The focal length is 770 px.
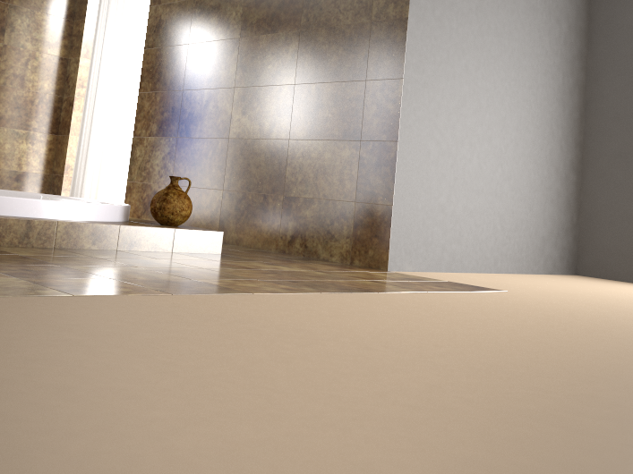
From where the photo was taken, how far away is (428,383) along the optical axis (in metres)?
1.53

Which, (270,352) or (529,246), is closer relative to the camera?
(270,352)

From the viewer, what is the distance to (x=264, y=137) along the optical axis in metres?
5.04

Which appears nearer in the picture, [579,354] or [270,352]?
[270,352]

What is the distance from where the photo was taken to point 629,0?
5.77 metres

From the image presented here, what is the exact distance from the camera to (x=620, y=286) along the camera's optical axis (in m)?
5.21

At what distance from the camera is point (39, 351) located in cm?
142

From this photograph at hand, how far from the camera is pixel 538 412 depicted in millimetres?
1395

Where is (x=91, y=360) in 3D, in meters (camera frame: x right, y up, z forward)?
(-0.39, -0.21, 1.39)

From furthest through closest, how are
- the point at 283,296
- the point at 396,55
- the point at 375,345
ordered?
the point at 396,55 > the point at 283,296 > the point at 375,345

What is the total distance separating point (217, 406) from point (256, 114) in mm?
4064

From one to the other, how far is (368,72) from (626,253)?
8.45ft

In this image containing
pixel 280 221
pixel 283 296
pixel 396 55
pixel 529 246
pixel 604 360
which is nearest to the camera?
pixel 604 360

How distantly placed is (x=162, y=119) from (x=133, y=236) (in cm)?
219

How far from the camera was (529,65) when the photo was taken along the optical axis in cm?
534

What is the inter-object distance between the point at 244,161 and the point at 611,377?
3.63 m

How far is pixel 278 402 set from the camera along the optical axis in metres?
1.26

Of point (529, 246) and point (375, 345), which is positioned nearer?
point (375, 345)

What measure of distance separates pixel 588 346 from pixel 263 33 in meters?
3.46

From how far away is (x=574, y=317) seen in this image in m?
2.98

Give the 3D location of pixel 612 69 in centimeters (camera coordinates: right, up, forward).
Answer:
(226, 128, 587)

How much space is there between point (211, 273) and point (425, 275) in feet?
5.21

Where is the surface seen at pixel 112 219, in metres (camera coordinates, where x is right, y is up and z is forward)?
(-1.06, 0.09, 4.02)
